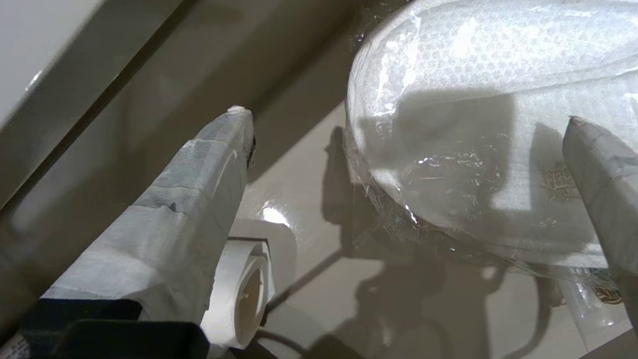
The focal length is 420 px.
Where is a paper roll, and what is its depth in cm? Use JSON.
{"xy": [242, 289], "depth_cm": 27.1}
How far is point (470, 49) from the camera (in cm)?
17.7
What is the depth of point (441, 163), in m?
0.194
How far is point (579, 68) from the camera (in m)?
0.171
